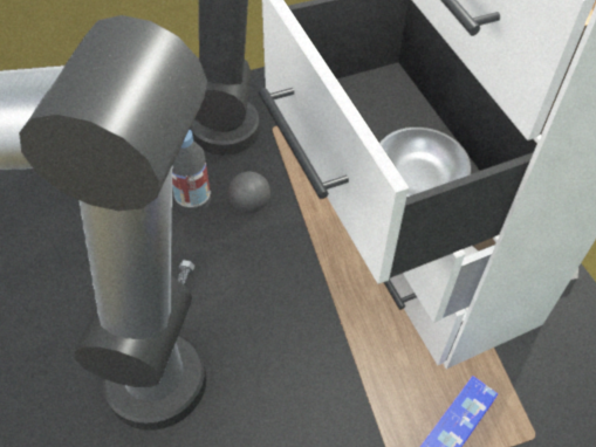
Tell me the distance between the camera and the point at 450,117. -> 32 in
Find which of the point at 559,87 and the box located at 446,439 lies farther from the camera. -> the box located at 446,439
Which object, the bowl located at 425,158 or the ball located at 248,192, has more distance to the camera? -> the ball
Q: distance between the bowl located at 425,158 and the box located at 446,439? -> 15 in
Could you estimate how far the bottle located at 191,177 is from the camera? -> 42 in
